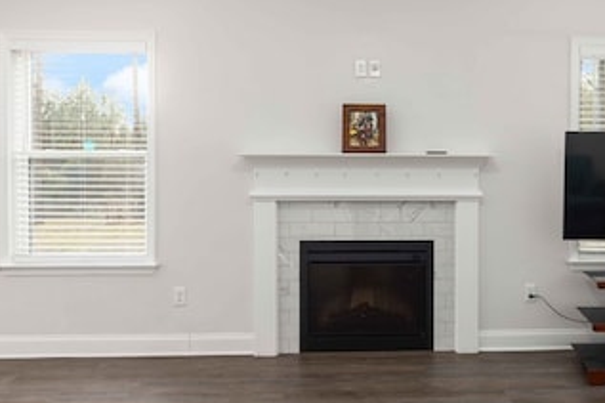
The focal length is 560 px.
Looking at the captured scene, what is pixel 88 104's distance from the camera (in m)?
4.11

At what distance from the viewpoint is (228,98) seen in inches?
155

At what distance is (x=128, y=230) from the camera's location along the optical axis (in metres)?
4.12

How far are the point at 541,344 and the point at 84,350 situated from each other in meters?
3.09

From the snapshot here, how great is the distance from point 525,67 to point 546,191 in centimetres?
88

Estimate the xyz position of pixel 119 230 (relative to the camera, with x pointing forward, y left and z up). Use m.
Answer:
(4.13, 1.21, -0.19)

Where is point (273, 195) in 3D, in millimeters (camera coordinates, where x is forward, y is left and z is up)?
(3879, 169, 43)

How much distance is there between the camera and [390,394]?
316cm

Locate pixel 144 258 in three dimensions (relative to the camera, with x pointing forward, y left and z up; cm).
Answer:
(409, 104, -38)

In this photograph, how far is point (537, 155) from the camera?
3.70m

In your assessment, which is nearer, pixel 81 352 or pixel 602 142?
pixel 602 142

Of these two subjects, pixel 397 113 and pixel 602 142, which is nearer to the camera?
pixel 602 142

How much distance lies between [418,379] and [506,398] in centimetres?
55

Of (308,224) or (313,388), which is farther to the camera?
(308,224)

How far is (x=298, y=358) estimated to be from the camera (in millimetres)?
3862

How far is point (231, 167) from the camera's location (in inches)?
156

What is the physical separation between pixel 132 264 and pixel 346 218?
1.47m

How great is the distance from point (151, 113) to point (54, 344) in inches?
65.7

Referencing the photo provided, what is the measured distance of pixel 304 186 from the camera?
12.7 feet

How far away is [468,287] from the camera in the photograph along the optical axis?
3.75m

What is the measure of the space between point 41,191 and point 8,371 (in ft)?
3.77
